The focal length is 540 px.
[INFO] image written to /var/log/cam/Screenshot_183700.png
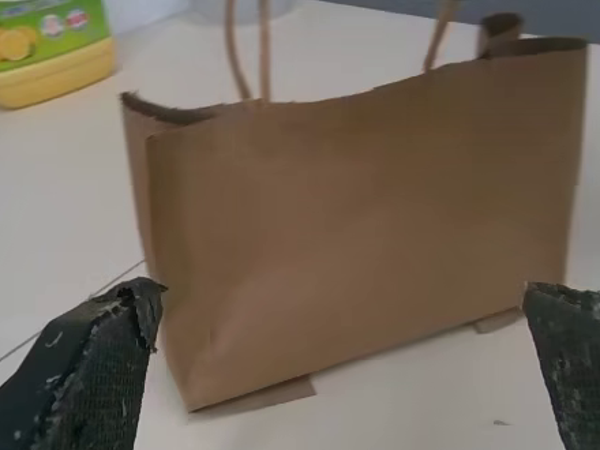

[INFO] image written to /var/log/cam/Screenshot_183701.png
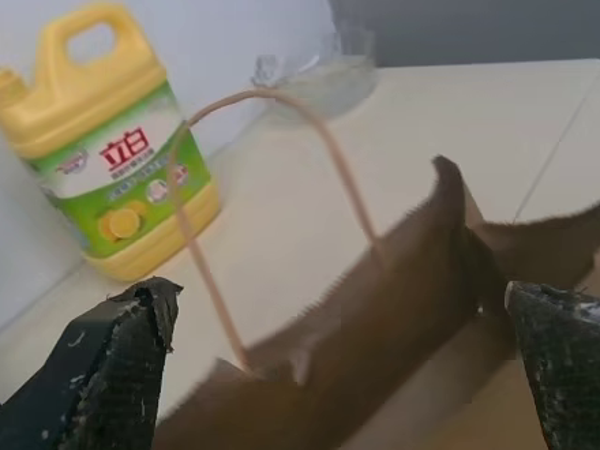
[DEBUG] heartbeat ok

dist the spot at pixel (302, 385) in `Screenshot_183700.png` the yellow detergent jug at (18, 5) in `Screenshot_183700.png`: 448 mm.
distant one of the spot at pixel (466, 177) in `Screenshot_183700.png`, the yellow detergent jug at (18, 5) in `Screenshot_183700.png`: The yellow detergent jug at (18, 5) in `Screenshot_183700.png`.
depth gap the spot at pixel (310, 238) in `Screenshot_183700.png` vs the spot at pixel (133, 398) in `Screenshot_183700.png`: 138 mm.
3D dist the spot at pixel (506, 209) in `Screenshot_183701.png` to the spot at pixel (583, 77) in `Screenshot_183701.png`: 223 mm.
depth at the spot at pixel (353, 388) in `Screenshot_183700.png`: 245 mm.
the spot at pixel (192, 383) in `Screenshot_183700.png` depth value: 226 mm.
